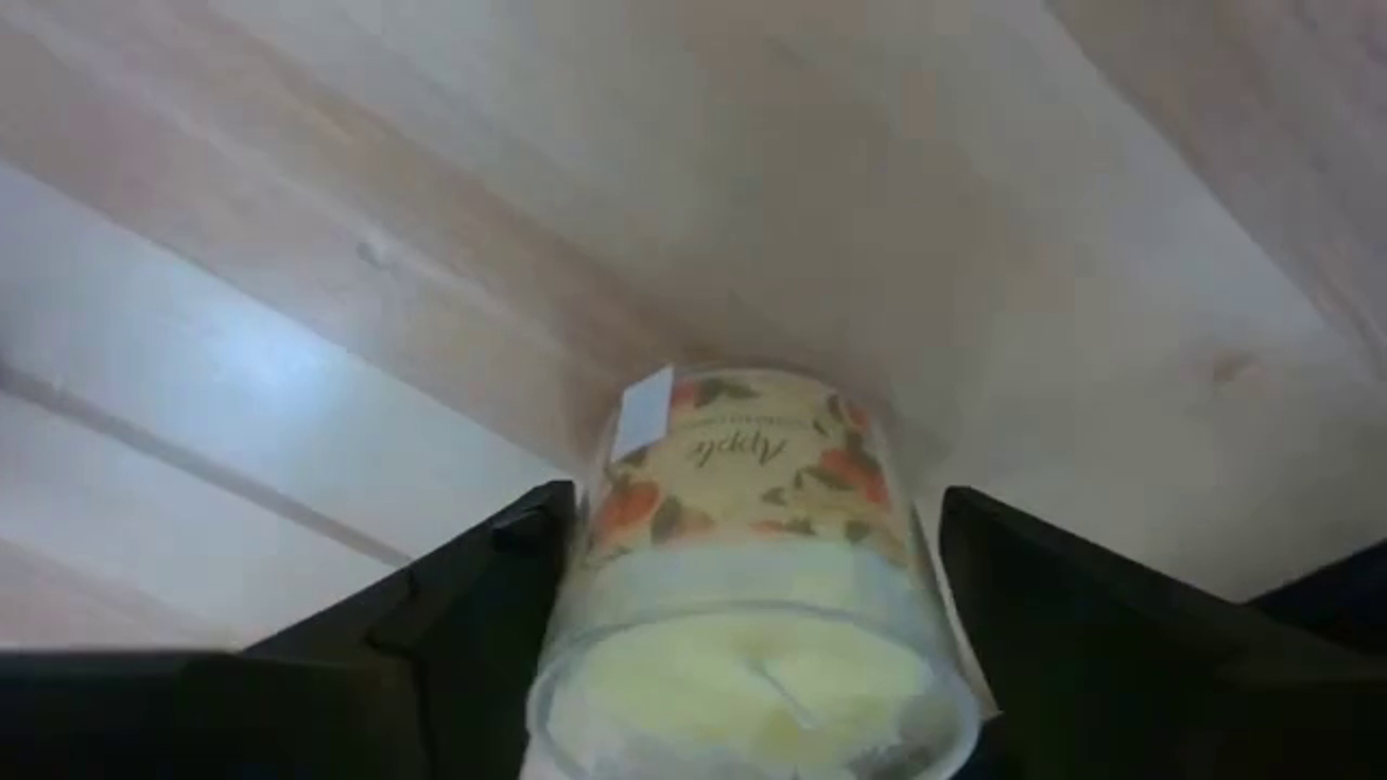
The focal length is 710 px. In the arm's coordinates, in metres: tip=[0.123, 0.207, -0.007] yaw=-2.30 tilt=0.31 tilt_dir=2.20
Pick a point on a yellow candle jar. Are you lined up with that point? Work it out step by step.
Yellow candle jar: at (746, 575)
Going straight down, the gripper lands at: (763, 510)
Error right in the picture ≈ -0.003 m
Error up in the picture ≈ 0.017 m (as if seen from straight overhead; perspective puts the point's pixel below the landing spot)
Picture right, in the arm's axes = (cos(yaw), sin(yaw)) = (cos(-2.30), sin(-2.30)) = (-0.666, -0.746)
Picture up, in the arm's axes = (-sin(yaw), cos(yaw)) = (0.746, -0.666)
Move = error right × picture right + error up × picture up = -0.003 × (-0.666, -0.746) + 0.017 × (0.746, -0.666) = (0.015, -0.009) m
Goal = tip + move = (0.123, 0.207) + (0.015, -0.009) = (0.138, 0.198) m
Distance to move = √(0.015² + (-0.009)²) = 0.017 m
Lined up (within 0.02 m)? 0.017 < 0.02, so yes
